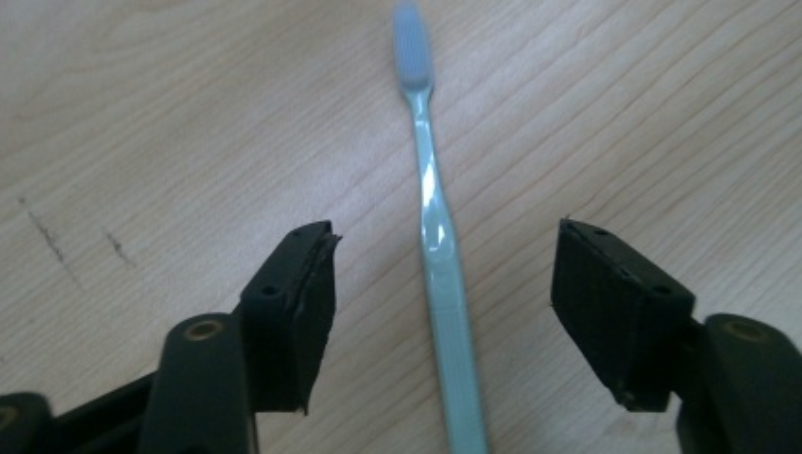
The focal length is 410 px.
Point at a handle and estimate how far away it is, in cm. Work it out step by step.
Location: (441, 275)
Opposite edges: (425, 276), (461, 271)
Apparent span = √((461 - 425)² + (276 - 271)²) = 36 px
True span ≈ 1.3 cm
Depth = focal length × true span / apparent span = 410 × 1.3 / 36 = 14.8 cm
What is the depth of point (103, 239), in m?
0.15
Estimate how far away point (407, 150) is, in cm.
14.7
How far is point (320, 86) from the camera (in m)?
0.15
